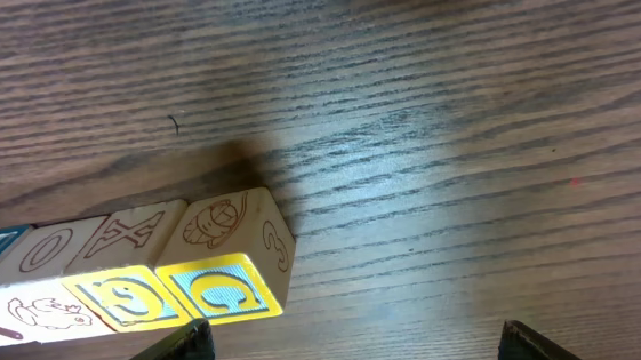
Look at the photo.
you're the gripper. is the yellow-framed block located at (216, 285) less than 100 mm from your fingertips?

yes

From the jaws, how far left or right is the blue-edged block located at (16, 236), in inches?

I'd say 4.8 in to the left.

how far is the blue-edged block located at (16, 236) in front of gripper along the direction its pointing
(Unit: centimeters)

About 4.3 cm, forward only.

